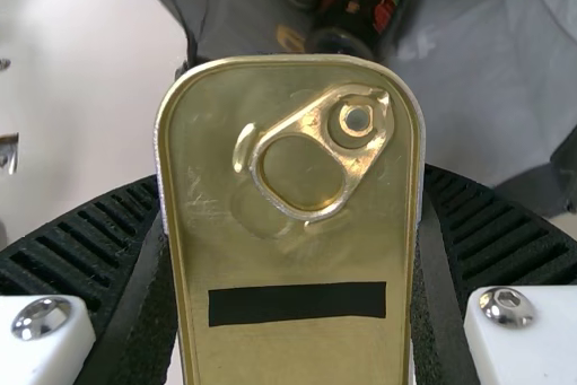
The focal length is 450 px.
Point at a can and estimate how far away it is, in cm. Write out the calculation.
Pixel: (290, 164)
Edge pixels: (168, 235), (414, 235)
Size in pixels = 414 - 168 = 246 px
Real size ≈ 5.1 cm
Distance = focal length · real size / size in pixels = 450 · 5.1 / 246 = 9.3 cm
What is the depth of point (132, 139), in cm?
36.5
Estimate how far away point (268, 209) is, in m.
0.092
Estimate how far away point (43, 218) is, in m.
0.333
